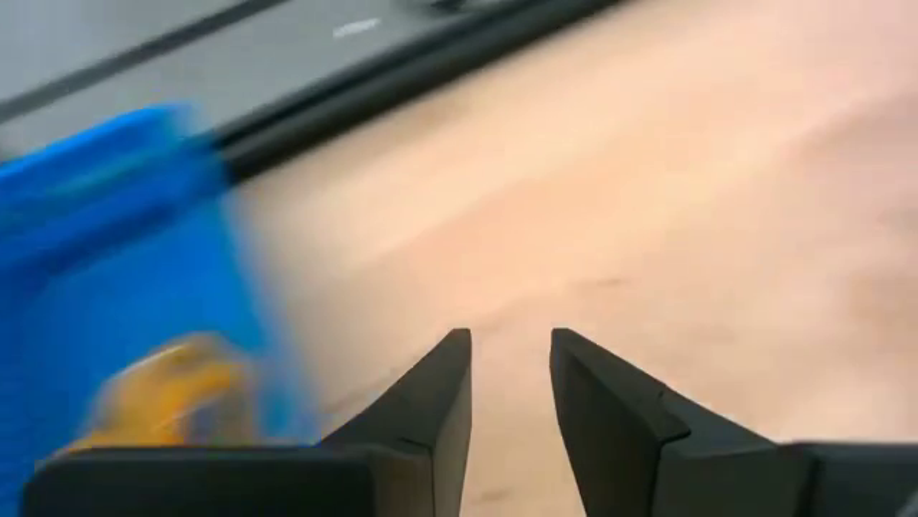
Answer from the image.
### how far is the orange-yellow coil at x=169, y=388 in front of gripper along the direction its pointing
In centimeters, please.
4.1 centimeters

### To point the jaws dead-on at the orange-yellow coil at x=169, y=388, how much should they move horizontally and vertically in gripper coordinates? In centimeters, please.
left: 11.3 centimeters, then down: 4.1 centimeters

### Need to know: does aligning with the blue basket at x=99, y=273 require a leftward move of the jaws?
yes

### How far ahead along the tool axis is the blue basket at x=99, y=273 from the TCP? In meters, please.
0.090 meters

